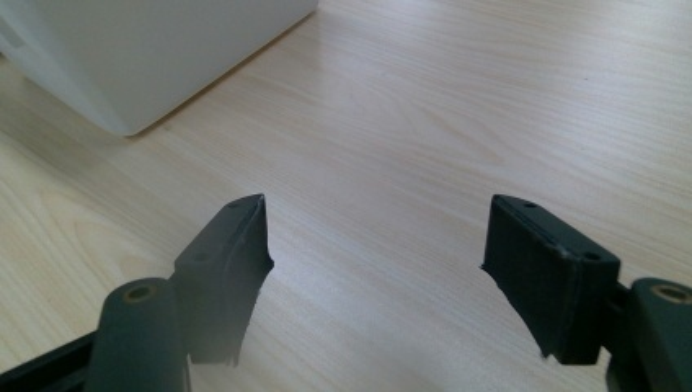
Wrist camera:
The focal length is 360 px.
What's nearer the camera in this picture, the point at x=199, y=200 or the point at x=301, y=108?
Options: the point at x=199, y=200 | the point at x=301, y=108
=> the point at x=199, y=200
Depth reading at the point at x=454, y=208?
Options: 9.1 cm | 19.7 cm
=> 19.7 cm
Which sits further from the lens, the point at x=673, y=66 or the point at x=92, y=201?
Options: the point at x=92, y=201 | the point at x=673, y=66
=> the point at x=673, y=66
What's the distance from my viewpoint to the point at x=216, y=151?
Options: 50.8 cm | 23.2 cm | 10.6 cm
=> 23.2 cm
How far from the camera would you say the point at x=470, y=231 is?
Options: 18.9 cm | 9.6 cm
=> 18.9 cm
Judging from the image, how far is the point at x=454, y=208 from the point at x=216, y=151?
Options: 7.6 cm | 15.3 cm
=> 15.3 cm
